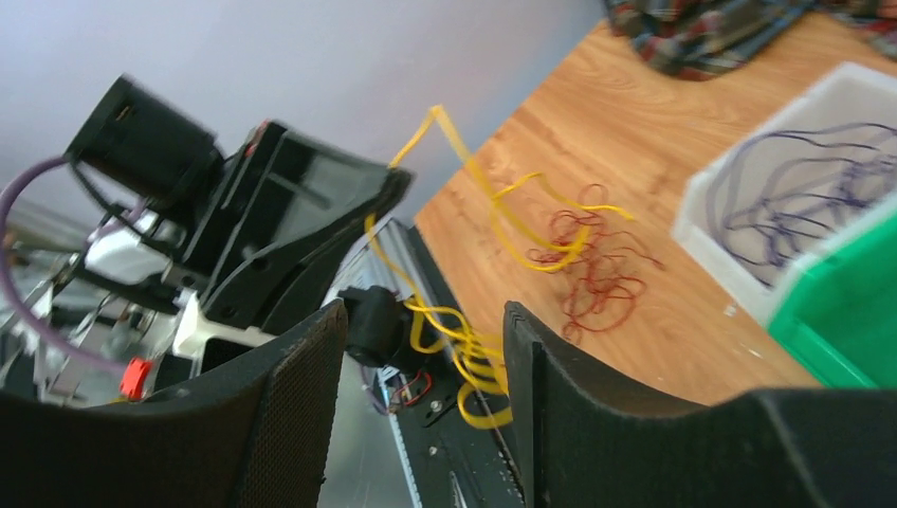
On the screen, to get to the white plastic bin near (852, 97), which vertical direction does the green plastic bin near (833, 325) need to take? Answer in JSON. Answer: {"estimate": "up"}
Which way — left or right — should the gripper slide to avoid the green plastic bin near (833, 325)? Answer in JSON. Answer: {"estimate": "left"}
Which sideways move, left or right, lines the gripper up with the white plastic bin near (852, 97)? Answer in JSON. Answer: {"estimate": "right"}
